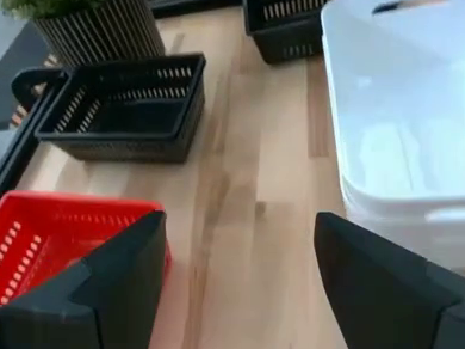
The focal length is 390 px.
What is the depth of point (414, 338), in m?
0.064
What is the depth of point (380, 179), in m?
0.298
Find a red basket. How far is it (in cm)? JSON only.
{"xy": [44, 228], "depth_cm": 35.0}
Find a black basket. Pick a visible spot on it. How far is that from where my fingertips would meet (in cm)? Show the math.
Where the fingertips would meet: at (241, 228), depth: about 11.0 cm
Black basket: at (124, 114), depth: about 44.7 cm
Ahead = object depth - fingertip depth = 44.7 - 11.0 = 33.7 cm
Right of the fingertips: about -10.4 cm
Down from the fingertips: about -7.2 cm
Straight-line distance = sqrt(ahead^2 + right^2 + down^2) = sqrt(33.7^2 + (-10.4)^2 + (-7.2)^2) = 36.0 cm
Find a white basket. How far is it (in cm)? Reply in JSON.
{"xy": [458, 115], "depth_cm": 30.6}
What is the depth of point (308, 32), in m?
0.400
